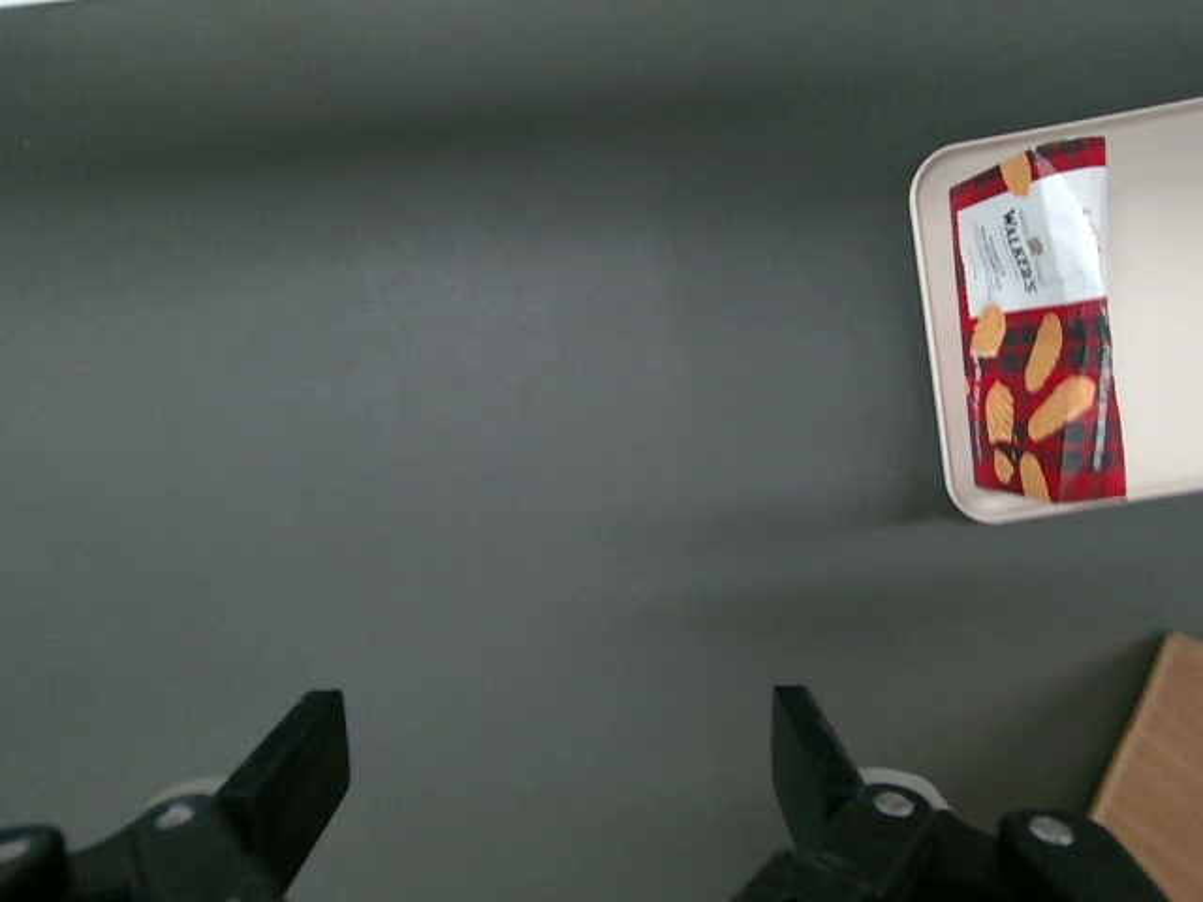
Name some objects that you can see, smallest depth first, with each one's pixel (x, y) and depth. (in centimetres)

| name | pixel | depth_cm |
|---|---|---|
| red cookie packet | [1031, 230] | 43.4 |
| white plastic tray | [1155, 250] | 49.8 |

